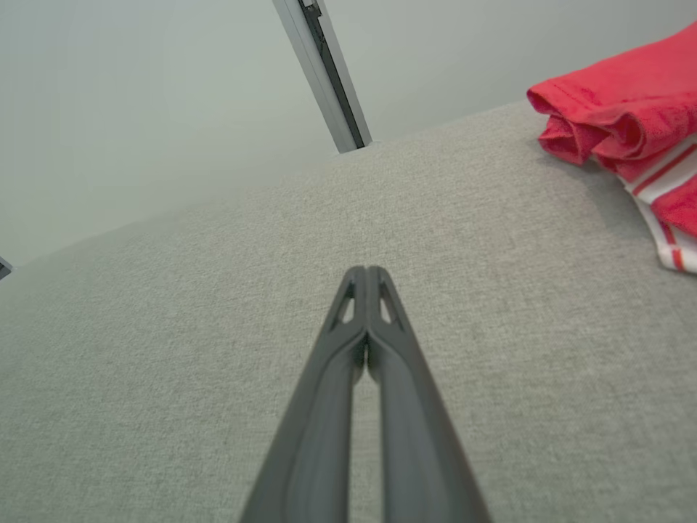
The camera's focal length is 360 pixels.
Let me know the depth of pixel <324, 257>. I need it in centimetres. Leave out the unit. 24.1
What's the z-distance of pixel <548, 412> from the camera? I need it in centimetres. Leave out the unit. 12.6
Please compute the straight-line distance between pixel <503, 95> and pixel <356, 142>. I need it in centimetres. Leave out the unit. 27.7
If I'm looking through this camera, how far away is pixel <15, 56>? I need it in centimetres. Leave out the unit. 63.3
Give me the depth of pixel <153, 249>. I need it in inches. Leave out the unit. 14.5
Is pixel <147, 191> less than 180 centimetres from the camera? yes
